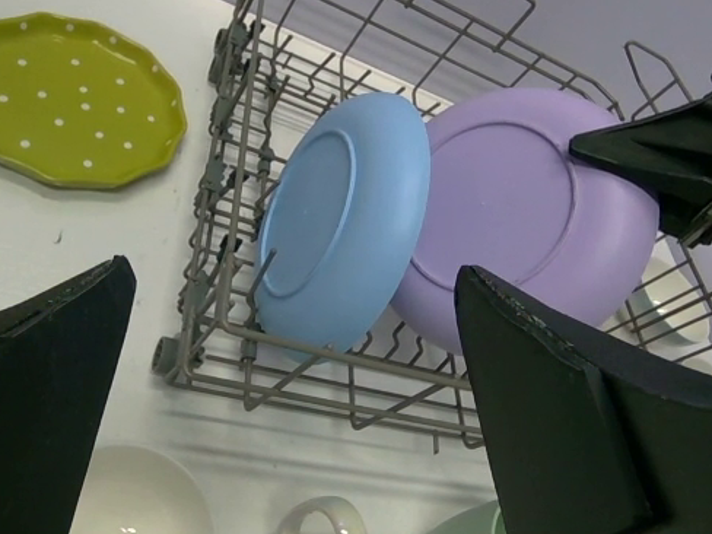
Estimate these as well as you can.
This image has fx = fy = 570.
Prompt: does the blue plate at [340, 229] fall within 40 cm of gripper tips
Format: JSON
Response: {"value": true}

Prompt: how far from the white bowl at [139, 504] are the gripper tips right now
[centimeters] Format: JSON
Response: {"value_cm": 27.9}

